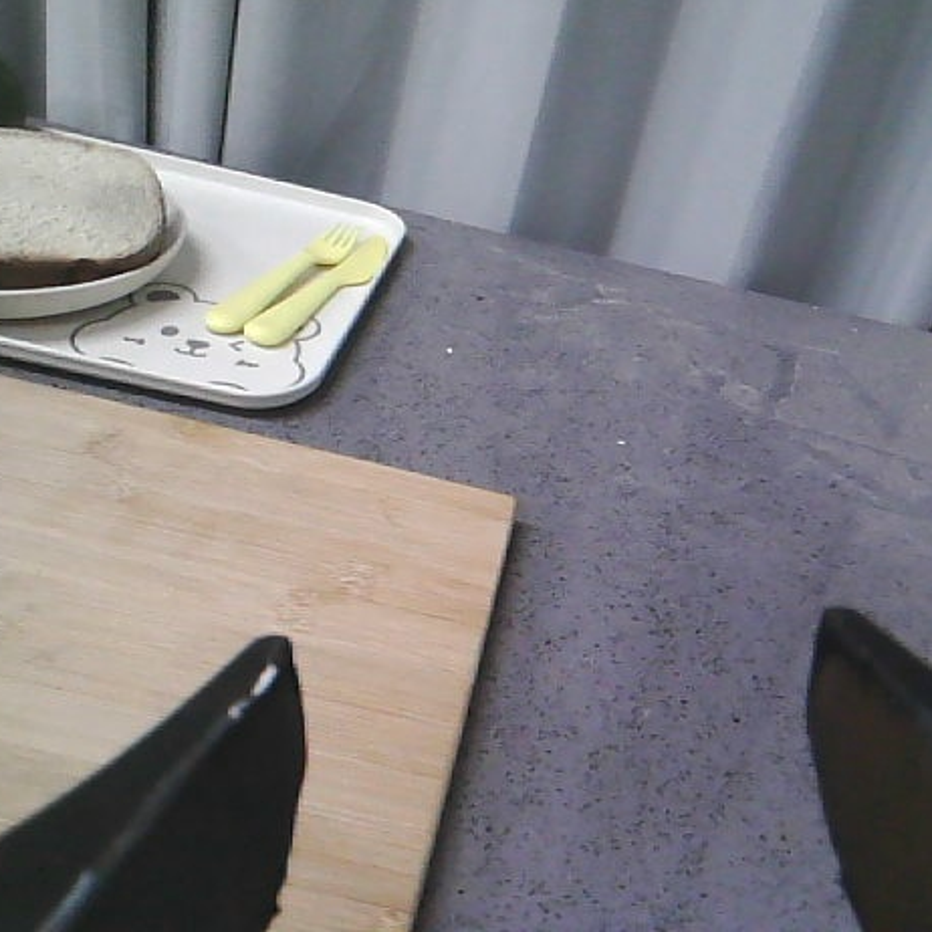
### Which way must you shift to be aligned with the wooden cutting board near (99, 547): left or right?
Hmm, left.

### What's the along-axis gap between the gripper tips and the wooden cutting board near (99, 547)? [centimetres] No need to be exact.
Around 23 cm forward.

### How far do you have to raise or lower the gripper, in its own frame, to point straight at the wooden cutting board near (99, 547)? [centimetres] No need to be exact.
Move 10 cm down.

